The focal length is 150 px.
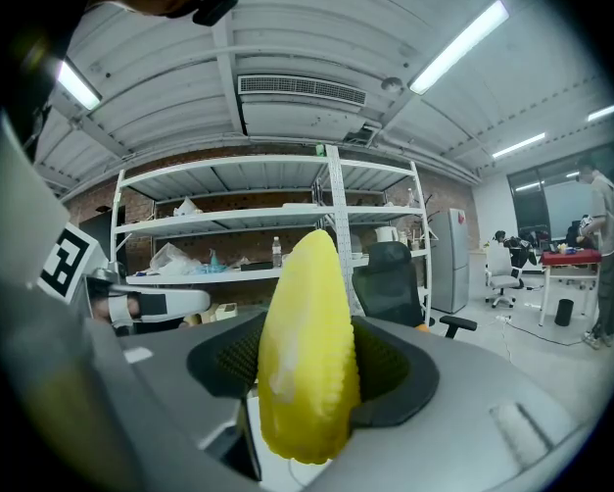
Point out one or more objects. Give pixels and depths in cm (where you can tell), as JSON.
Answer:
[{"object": "black office chair", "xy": [393, 279], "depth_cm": 81.7}, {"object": "cob", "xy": [307, 338]}]

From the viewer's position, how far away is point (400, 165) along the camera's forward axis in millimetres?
1975

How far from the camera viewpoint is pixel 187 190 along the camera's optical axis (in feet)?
4.115

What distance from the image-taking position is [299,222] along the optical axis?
1.479 meters

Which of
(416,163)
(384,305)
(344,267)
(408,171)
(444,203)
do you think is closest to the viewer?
(384,305)

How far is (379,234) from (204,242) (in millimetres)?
1822

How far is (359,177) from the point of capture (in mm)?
1397

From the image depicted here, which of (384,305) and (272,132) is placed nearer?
(384,305)

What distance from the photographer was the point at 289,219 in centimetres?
125.2

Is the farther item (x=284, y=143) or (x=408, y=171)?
(x=284, y=143)

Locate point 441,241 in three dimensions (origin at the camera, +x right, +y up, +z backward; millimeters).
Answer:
(1804, 54, -1566)

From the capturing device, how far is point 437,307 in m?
1.618

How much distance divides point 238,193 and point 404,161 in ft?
8.249

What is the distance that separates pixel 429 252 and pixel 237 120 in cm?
248.1

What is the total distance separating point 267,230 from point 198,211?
72.0cm

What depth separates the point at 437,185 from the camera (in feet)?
7.026

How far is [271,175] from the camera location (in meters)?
1.271

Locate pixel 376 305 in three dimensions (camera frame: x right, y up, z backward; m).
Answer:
(0.386, -0.333, -0.744)
